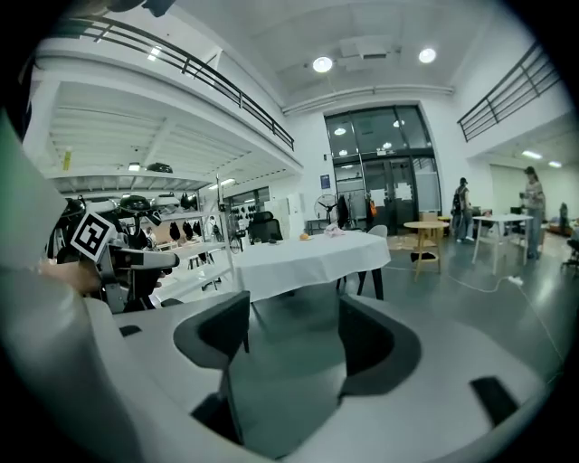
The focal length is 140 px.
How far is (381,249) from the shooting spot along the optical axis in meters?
0.933

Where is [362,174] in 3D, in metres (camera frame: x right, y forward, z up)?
(2.274, 3.894, 1.738)

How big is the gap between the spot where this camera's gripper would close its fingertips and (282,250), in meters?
0.956

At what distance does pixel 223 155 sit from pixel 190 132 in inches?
46.08

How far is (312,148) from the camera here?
4.235m

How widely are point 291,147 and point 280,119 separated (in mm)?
1039

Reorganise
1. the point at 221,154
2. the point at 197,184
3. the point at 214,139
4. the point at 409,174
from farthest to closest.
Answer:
the point at 409,174 → the point at 221,154 → the point at 214,139 → the point at 197,184

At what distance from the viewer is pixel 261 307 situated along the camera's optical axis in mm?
1440

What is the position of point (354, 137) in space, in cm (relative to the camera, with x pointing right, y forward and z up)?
(213.1, 385.4, 309.1)

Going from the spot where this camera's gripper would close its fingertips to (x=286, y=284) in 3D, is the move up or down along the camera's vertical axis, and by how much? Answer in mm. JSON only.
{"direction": "down", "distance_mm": 287}

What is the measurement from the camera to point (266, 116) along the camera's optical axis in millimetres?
2916

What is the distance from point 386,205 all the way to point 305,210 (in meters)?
2.647

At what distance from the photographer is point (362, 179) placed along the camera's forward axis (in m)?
3.923

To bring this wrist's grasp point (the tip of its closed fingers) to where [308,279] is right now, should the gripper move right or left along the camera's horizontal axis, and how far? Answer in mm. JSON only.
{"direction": "right", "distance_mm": 120}

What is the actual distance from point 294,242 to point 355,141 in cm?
455.7

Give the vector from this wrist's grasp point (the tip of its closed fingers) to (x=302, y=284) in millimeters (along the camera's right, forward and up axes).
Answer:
(81, 717, -294)

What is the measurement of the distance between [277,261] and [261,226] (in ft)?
4.286

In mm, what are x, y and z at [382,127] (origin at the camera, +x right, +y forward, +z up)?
(3043, 3412, 3390)

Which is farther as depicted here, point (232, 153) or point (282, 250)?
point (232, 153)

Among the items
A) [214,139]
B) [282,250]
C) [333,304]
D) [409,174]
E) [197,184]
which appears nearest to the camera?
[282,250]

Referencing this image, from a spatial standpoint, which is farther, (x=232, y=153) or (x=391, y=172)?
(x=391, y=172)

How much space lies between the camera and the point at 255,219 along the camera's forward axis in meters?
2.009

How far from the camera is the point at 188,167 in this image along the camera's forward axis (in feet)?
9.597

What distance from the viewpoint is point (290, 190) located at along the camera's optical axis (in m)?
4.713

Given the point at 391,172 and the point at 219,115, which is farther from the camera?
the point at 391,172

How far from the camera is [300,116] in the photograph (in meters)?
4.198

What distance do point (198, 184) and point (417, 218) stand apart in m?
5.474
